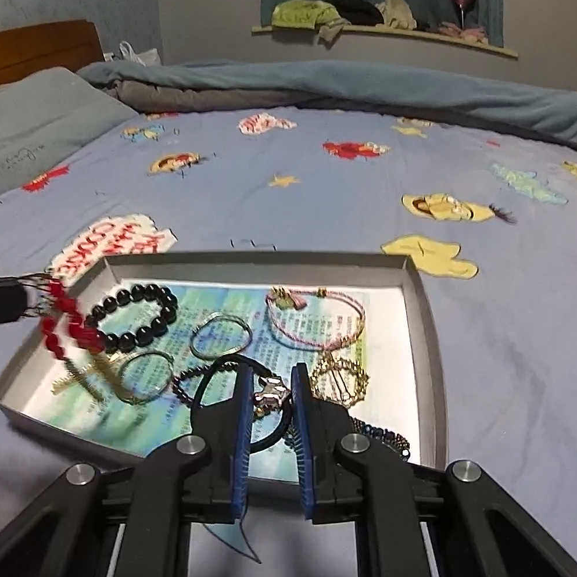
**What's the jewelry located at 274,298's width? Use cm. Digits only.**
7.6

**depth of the wooden headboard
Use cm. Digits only.**
99.1

**Say the depth of the blue cartoon bedsheet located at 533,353. Use cm. Digits only.**
21.6

